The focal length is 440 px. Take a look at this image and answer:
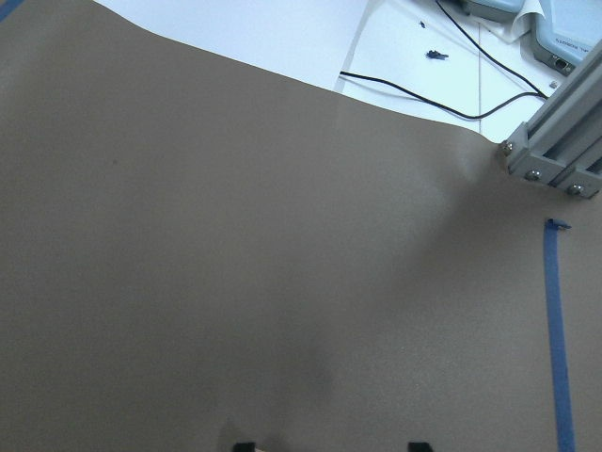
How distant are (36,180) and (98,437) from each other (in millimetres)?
140

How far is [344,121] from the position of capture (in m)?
0.313

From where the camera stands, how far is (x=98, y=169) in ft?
0.823

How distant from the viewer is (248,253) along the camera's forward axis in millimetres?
244

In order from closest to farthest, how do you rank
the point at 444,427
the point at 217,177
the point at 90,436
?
1. the point at 90,436
2. the point at 444,427
3. the point at 217,177

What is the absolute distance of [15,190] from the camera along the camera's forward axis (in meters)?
0.234

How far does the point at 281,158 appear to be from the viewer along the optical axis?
28.3 centimetres

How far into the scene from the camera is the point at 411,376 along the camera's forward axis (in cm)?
22.9

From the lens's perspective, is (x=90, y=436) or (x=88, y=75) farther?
(x=88, y=75)

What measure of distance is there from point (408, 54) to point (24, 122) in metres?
0.434

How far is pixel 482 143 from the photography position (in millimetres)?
330

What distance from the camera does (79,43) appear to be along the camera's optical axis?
297 mm

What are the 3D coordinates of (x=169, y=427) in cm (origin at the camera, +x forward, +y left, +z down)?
(19.3, 5.8, 8.8)

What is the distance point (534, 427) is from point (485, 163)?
17.7 cm

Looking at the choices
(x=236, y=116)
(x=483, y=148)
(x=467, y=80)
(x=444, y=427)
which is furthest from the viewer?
(x=467, y=80)

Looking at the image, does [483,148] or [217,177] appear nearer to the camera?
[217,177]

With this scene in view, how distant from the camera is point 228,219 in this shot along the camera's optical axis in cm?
25.3

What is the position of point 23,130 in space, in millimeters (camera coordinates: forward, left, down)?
(254, 162, -57)

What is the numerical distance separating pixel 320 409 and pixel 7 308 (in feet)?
0.508

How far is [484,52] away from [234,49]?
0.333 meters

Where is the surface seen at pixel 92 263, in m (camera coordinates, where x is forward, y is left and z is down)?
(0.223, 0.106, 0.018)

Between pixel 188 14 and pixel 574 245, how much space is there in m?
0.440
